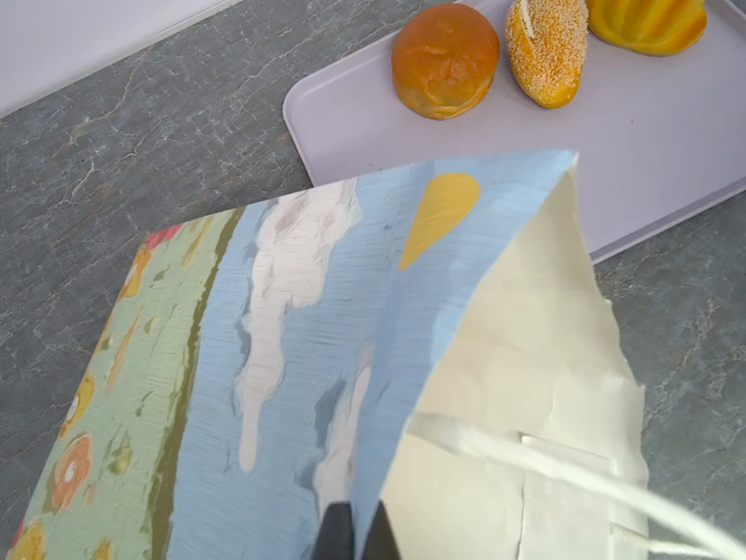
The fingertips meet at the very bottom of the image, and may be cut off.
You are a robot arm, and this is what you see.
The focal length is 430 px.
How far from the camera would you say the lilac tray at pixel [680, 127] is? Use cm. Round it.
35 centimetres
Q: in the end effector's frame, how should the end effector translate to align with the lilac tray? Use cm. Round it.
right by 27 centimetres; up by 4 centimetres
